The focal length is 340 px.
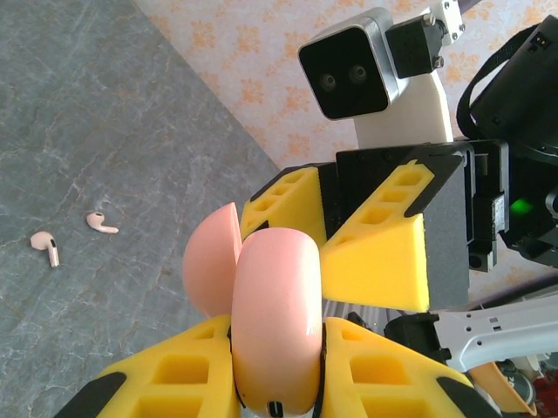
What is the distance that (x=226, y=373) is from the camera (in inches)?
2.51

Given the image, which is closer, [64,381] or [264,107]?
[64,381]

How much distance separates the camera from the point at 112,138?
415 millimetres

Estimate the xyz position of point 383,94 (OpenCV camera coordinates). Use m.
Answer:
(0.050, -0.053, 0.157)

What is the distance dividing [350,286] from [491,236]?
3.02 inches

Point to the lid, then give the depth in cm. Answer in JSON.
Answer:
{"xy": [211, 262], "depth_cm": 9.2}

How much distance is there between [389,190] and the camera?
129 mm

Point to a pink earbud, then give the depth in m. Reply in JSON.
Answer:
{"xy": [98, 221], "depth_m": 0.338}

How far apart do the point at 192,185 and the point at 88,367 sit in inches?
10.20

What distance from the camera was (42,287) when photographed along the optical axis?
0.929ft

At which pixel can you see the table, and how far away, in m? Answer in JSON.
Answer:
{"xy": [105, 114], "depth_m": 0.427}

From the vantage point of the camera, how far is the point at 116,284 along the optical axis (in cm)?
32.9

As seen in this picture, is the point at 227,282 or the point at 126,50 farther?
the point at 126,50

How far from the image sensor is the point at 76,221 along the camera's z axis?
1.091 ft

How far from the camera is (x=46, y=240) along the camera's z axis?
0.293 m

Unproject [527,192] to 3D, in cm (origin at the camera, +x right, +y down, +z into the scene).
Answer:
(16.4, -1.2, 22.0)

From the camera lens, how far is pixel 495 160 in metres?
0.144

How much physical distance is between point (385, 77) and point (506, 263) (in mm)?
713

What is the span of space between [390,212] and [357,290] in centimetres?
2.9

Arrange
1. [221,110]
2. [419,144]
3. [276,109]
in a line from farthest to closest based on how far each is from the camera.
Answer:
1. [276,109]
2. [221,110]
3. [419,144]
